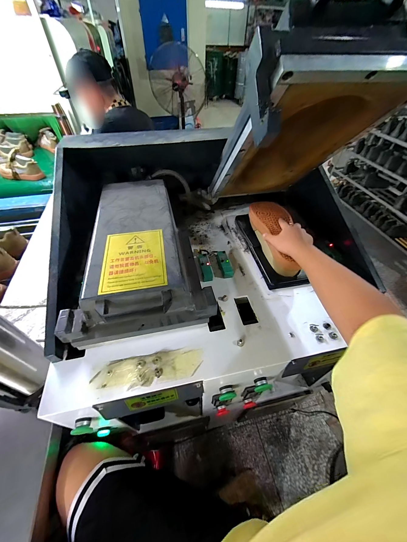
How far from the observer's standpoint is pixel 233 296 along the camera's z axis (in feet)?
1.824

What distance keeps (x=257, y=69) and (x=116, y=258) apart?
0.394 meters

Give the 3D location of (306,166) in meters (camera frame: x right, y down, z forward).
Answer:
(0.294, -0.299, 0.617)

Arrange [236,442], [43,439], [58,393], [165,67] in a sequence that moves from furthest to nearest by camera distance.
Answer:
[165,67]
[236,442]
[43,439]
[58,393]

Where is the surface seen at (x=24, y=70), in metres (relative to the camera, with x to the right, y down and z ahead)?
(-1.131, -1.267, 1.369)

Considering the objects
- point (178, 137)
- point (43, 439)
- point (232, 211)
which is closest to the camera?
point (43, 439)

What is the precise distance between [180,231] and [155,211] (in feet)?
0.375

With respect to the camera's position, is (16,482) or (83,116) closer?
(16,482)

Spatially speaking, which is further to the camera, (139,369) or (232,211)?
(232,211)

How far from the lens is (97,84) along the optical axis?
1.011 m

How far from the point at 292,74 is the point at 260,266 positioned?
0.416 meters

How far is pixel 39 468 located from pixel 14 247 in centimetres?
75.5

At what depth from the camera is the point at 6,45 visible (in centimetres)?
126.7

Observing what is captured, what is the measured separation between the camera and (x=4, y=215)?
3.554ft

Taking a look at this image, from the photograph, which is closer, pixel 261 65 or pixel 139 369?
pixel 261 65

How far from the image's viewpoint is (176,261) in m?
0.451

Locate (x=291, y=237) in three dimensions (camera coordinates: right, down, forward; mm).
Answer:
(216, -82, 532)

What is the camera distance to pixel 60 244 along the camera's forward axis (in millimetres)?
518

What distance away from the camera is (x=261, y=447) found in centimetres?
101.9

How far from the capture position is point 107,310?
40.6cm

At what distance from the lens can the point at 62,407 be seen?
39.9 cm

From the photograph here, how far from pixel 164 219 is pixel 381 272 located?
1.923 metres

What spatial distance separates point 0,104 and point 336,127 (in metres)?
2.065
